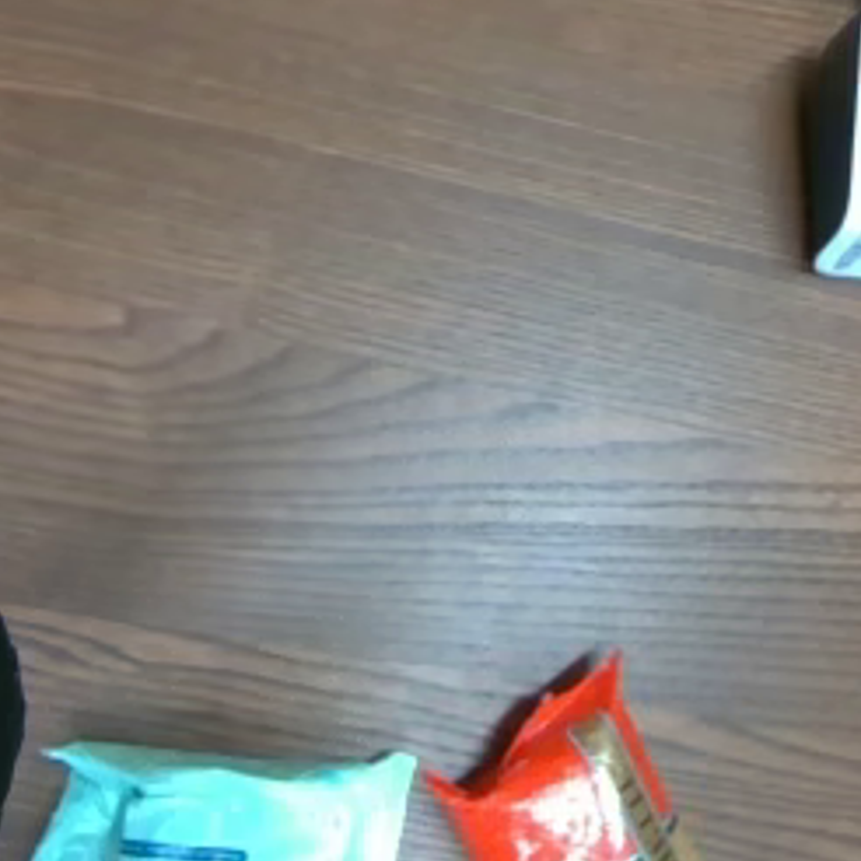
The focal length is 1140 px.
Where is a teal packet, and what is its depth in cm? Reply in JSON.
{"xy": [180, 824], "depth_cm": 40.4}
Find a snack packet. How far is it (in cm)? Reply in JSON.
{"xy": [568, 824], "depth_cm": 45.6}
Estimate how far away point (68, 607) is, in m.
0.438
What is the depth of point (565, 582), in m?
0.489
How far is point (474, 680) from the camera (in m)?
0.468
